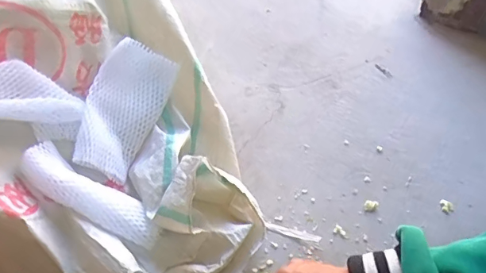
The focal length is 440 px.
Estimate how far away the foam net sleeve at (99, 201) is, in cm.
83.1
